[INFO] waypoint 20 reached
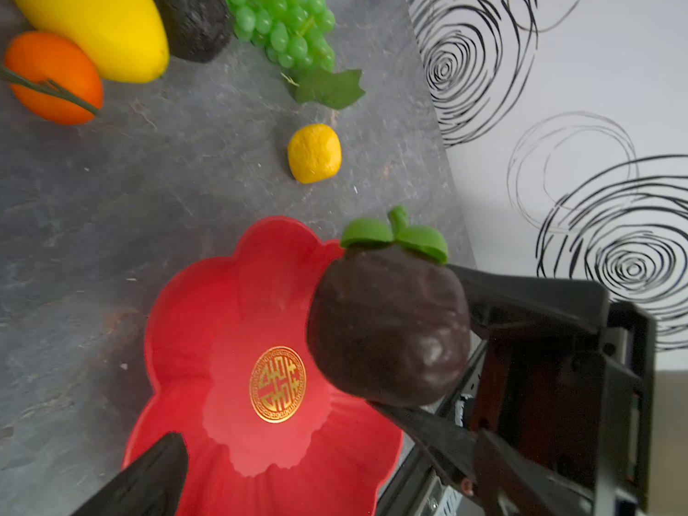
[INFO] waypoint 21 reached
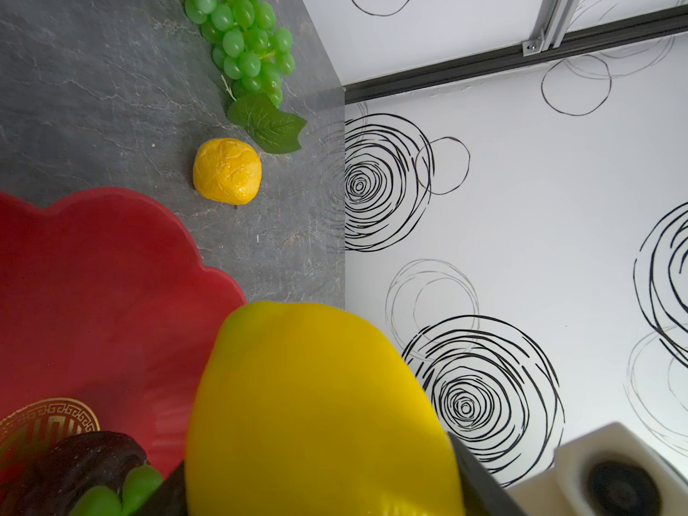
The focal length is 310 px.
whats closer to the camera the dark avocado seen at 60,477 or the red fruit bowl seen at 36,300 the dark avocado
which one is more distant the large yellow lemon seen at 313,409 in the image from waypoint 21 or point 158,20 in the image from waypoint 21 point 158,20 in the image from waypoint 21
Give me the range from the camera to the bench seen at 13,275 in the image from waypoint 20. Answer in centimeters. 16.3 cm
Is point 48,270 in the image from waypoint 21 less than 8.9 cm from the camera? no
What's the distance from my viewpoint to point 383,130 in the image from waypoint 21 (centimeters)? 75.5 cm
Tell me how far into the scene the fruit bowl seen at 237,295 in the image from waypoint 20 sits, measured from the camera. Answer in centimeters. 23.9 cm
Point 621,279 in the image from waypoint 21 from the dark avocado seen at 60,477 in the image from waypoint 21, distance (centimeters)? 78.4 cm
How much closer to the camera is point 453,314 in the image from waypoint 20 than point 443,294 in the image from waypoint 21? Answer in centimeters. 57.0 cm
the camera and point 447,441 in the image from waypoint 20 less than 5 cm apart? no
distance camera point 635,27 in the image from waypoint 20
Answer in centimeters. 50.9 cm
